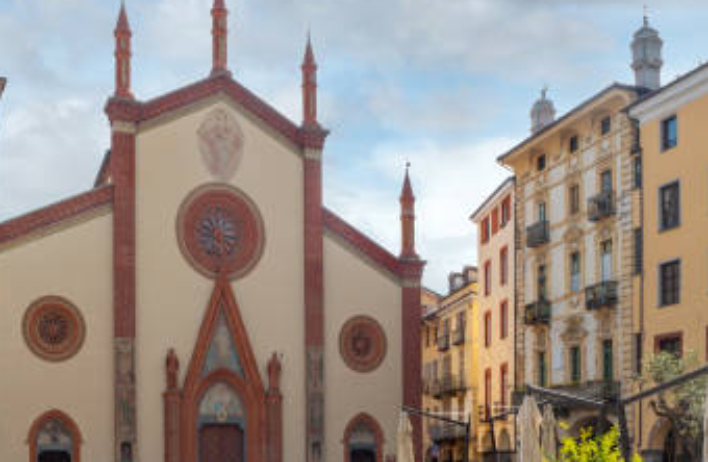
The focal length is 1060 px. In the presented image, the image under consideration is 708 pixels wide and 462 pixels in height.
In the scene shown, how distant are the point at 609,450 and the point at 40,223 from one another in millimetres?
25507

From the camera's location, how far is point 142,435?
36828 mm

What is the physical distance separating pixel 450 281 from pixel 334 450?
28.8 m

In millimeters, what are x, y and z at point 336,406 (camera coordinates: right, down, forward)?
(-692, 6764, 40526)

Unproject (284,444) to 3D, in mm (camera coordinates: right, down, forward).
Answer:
(-2614, 7970, 39289)

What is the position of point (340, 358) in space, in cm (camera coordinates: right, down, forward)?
(-54, 496, 4089)

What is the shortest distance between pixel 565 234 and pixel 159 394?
54.1 feet

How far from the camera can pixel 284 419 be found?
39.5 metres

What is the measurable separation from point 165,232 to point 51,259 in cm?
430

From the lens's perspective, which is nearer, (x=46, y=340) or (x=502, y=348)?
(x=46, y=340)

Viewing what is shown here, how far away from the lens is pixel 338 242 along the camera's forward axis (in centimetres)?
4185

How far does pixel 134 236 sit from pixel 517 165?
1715 centimetres

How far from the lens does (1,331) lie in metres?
35.5

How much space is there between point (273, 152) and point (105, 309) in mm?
9148

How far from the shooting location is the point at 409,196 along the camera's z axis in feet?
140

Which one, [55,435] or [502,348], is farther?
[502,348]

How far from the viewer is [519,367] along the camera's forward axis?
44479 mm

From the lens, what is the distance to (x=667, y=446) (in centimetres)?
3512

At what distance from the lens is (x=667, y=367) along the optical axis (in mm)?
28360

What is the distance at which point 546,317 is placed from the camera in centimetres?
4173

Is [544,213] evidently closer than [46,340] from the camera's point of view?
No
